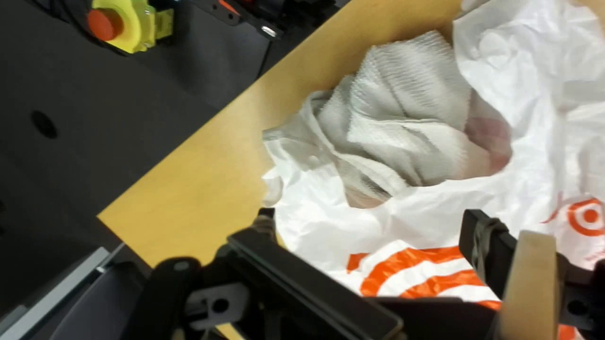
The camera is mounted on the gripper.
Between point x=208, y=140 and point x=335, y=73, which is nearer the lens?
Point x=335, y=73 is in front.
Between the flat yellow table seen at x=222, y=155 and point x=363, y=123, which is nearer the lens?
Point x=363, y=123 is in front.
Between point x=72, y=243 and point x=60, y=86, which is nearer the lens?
Point x=60, y=86 is in front.
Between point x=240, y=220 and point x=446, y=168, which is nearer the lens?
Point x=446, y=168 is in front.
